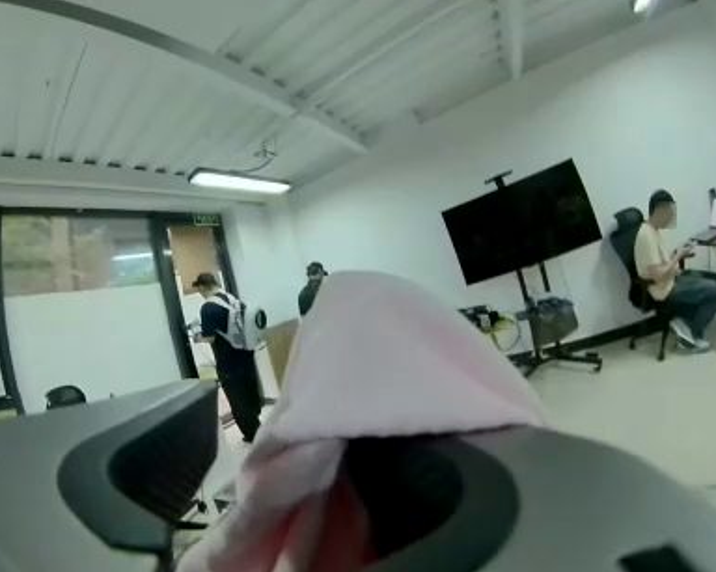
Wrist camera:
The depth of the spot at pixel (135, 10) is 56 cm.
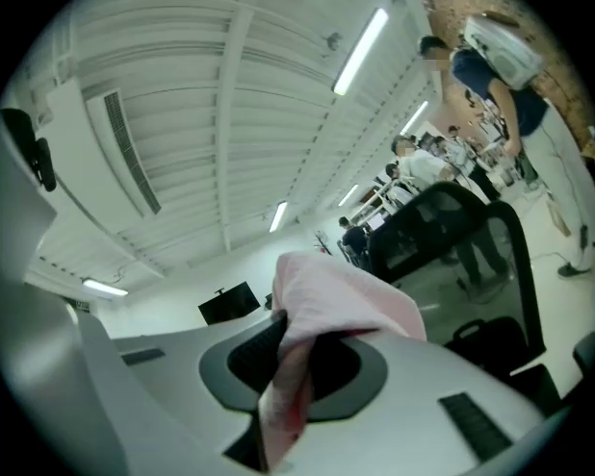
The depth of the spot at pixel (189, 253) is 302 cm.
